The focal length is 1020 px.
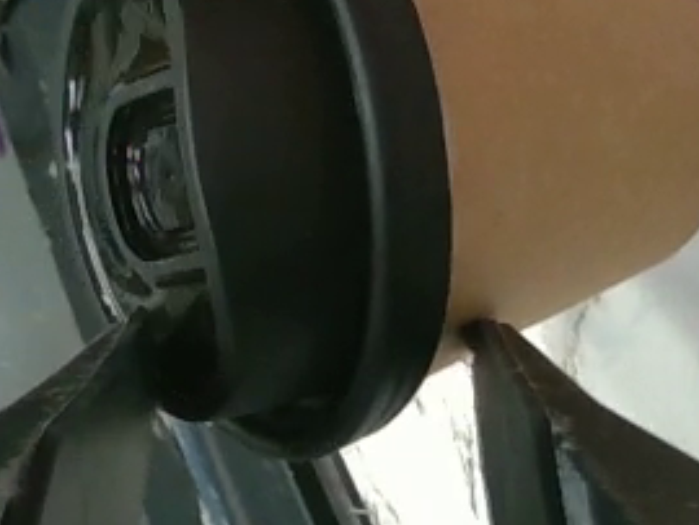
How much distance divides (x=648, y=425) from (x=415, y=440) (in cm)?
8.3

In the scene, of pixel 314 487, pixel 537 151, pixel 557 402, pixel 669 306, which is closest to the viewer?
pixel 557 402

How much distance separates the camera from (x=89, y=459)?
115 mm

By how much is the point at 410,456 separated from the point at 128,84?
17.4 cm

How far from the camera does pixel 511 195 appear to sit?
13.5 centimetres

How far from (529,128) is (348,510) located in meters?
0.212

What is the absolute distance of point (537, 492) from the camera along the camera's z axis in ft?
0.356

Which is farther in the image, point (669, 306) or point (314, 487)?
point (314, 487)

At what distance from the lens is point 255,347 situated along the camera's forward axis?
0.416 feet

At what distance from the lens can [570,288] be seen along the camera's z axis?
15.9 centimetres

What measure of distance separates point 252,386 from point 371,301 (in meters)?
0.020

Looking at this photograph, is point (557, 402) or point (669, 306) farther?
point (669, 306)

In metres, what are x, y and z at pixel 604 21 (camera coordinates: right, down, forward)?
(0.038, -0.036, 0.152)

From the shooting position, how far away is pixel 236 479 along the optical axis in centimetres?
38.0

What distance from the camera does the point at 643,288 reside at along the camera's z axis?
21.1 centimetres

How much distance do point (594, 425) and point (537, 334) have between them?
0.448 ft

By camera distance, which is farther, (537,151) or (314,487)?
(314,487)

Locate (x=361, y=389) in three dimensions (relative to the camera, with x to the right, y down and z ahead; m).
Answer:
(0.002, 0.016, 0.134)

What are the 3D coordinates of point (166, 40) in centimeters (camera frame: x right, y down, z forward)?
(-2.2, -2.7, 12.2)

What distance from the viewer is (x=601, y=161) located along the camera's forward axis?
5.82 inches

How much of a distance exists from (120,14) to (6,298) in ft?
1.493

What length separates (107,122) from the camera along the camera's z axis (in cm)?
14.5

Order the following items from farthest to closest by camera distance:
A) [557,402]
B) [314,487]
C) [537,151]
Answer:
[314,487] > [537,151] > [557,402]
